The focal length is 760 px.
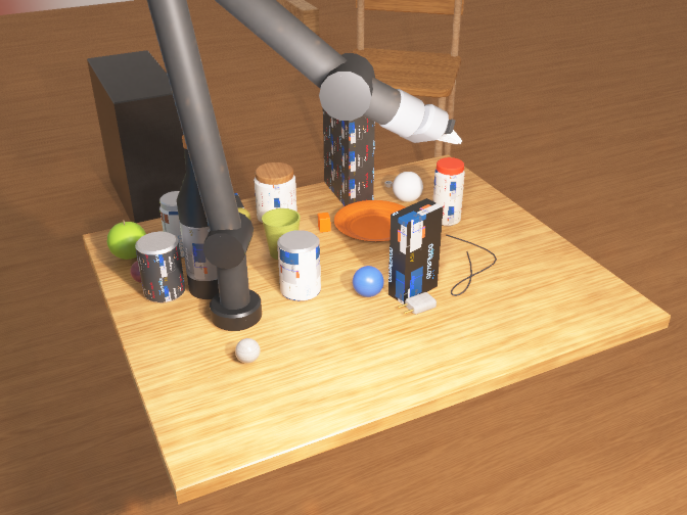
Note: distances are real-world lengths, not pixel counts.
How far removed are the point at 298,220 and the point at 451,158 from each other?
34.9 cm

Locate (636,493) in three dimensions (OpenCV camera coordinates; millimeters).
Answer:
(682, 549, 1771)

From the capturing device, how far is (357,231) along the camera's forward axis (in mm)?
1568

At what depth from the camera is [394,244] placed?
131.7 centimetres

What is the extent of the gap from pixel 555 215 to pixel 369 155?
148.2 centimetres

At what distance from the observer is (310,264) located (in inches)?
52.35

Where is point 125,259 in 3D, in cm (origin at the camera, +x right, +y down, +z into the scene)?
(-42.1, 0.3, 147.7)

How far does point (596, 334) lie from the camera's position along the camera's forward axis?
128.5 centimetres

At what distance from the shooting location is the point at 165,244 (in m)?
1.33

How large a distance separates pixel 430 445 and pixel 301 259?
80.2 centimetres

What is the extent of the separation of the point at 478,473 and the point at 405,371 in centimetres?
73.5

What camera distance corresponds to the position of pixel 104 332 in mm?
2289

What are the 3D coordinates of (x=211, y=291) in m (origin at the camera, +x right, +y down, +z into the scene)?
(-0.237, 0.061, 1.370)

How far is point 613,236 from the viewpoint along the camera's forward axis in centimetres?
273.6

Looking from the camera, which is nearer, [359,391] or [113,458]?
[359,391]

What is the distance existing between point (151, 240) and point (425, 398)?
0.55 m

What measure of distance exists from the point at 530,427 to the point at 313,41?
1.31 meters

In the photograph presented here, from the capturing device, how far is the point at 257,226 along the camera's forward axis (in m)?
1.60

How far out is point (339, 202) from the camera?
5.510 ft
